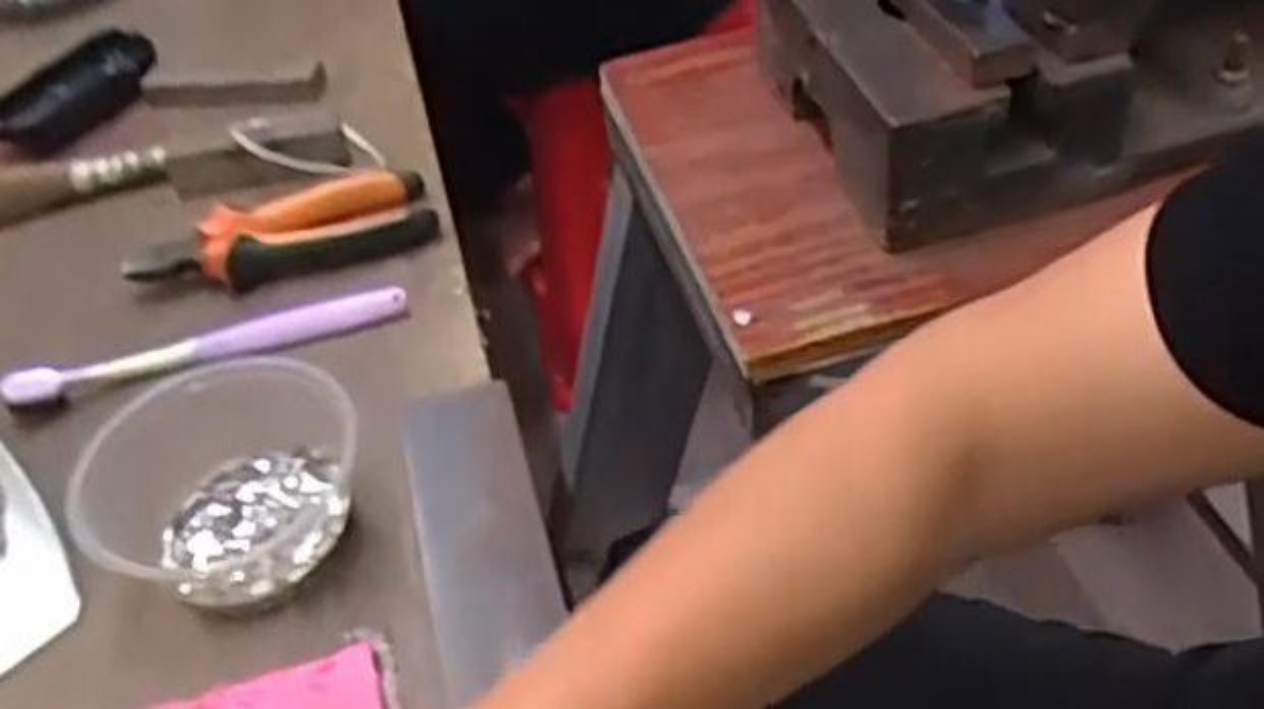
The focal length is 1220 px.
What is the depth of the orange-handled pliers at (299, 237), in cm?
62.4
